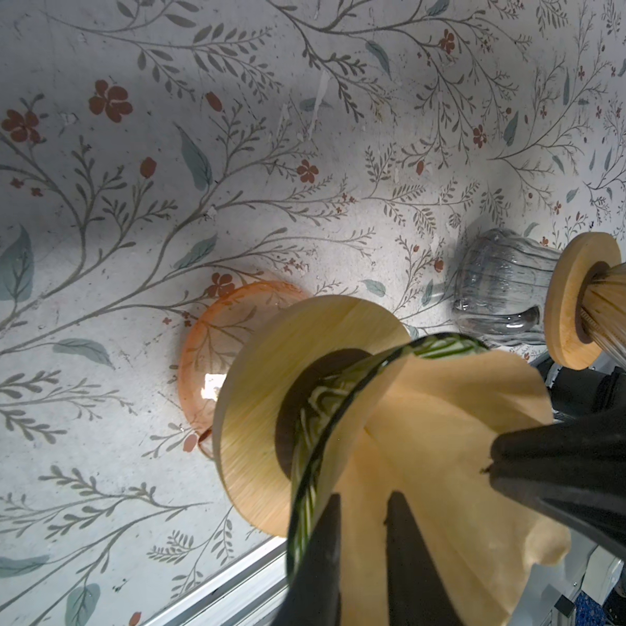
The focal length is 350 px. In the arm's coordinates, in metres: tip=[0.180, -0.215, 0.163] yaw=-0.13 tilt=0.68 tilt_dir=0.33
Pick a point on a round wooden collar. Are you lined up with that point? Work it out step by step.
Round wooden collar: at (591, 251)
Going straight down, the gripper lands at: (279, 432)
Offset right in the image ≈ 0.237 m
Offset up in the image ≈ 0.062 m
Image right, in the arm's axes = (cos(yaw), sin(yaw)) = (cos(-0.13), sin(-0.13)) = (0.992, -0.130)
Image up, in the arm's axes = (-sin(yaw), cos(yaw)) = (0.130, 0.992)
Move = offset right · image right + offset up · image up = 0.237 · (0.992, -0.130) + 0.062 · (0.130, 0.992) = (0.243, 0.031) m
New position = tip + move = (0.180, -0.215) + (0.243, 0.031) = (0.423, -0.184) m
Length of the move = √(0.243² + 0.031²) = 0.245 m
Lined up (within 0.02 m)? 0.245 ≥ 0.02, so no
